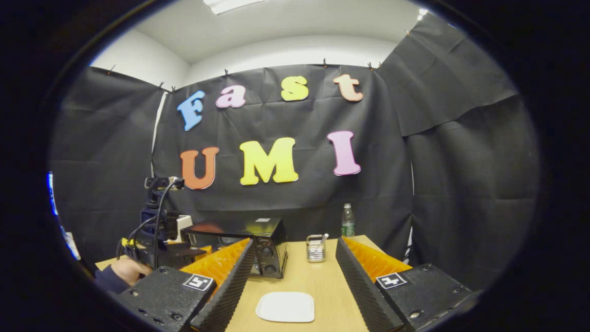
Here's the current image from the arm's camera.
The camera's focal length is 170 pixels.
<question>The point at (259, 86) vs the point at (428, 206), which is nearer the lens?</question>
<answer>The point at (428, 206).</answer>
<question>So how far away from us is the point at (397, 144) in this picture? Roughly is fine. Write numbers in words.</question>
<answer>Ninety-two centimetres.</answer>
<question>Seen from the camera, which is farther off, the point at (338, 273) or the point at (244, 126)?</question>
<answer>The point at (244, 126).</answer>
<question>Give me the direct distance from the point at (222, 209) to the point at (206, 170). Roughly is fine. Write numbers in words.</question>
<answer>Thirty-two centimetres.</answer>
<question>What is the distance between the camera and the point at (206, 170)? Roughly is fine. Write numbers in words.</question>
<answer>One hundred one centimetres.</answer>
